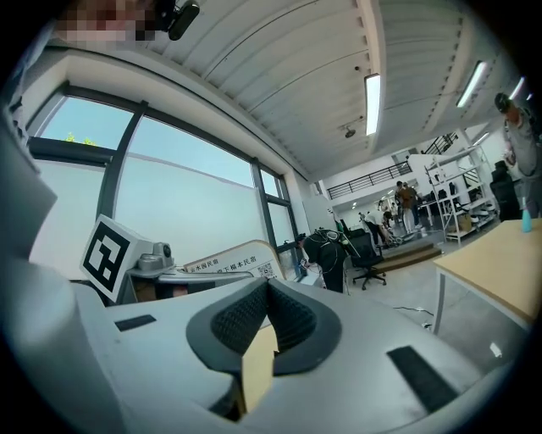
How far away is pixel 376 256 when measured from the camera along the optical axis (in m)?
1.907

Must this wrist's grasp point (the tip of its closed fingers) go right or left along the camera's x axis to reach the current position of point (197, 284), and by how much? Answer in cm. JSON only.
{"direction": "left", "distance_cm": 6.1}

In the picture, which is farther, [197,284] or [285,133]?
[285,133]

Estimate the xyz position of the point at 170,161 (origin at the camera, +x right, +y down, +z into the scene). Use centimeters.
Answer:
(-90.0, -50.5, 96.2)

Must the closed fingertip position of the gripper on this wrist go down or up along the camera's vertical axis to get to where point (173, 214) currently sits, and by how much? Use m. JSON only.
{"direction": "up", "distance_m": 0.062}

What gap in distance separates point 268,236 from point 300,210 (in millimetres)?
1027

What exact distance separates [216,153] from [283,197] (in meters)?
1.567

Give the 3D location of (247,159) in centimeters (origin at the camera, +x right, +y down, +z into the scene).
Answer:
(-32.3, -89.4, 192.3)

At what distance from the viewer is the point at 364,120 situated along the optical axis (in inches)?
65.76

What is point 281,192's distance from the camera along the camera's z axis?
265.6cm

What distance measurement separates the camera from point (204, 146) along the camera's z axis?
4.397 feet

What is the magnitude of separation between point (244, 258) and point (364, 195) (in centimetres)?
630.7

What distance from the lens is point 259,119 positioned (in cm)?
157.3

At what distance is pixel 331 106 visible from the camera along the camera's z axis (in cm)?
142.9

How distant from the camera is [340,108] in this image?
1452mm

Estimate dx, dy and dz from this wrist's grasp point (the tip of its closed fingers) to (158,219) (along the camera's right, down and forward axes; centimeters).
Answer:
(-80.4, -3.0, 67.4)

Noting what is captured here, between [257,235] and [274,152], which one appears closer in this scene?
[257,235]

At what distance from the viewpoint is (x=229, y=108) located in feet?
3.806

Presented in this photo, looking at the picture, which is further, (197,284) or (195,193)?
(195,193)

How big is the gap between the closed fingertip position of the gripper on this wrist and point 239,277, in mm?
37

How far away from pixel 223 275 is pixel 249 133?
184.5 centimetres

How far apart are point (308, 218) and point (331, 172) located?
1767 millimetres

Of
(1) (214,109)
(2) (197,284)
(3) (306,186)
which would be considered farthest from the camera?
(3) (306,186)

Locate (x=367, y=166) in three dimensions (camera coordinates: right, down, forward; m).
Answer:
(4.455, -2.208, 4.646)

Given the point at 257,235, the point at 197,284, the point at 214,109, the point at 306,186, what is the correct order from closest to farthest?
the point at 197,284 → the point at 214,109 → the point at 257,235 → the point at 306,186

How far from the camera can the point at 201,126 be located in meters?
1.212

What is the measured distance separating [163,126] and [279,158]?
178.6cm
